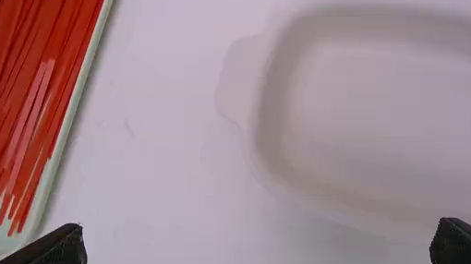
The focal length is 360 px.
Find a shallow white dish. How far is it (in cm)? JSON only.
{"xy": [393, 116], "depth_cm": 25.4}
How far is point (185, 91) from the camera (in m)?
0.290
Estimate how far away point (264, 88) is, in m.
0.239
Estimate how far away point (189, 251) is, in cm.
26.3
